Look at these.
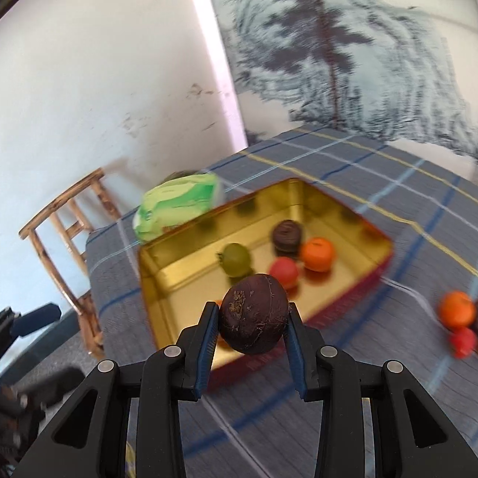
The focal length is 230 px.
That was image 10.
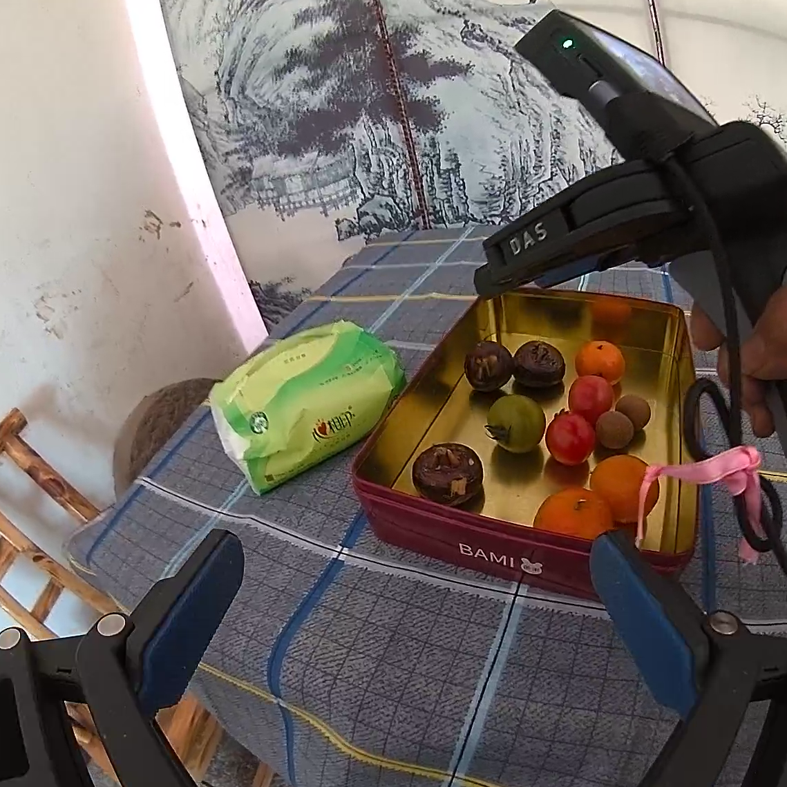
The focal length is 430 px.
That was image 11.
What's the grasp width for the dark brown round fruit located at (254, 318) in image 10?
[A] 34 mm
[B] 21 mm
A
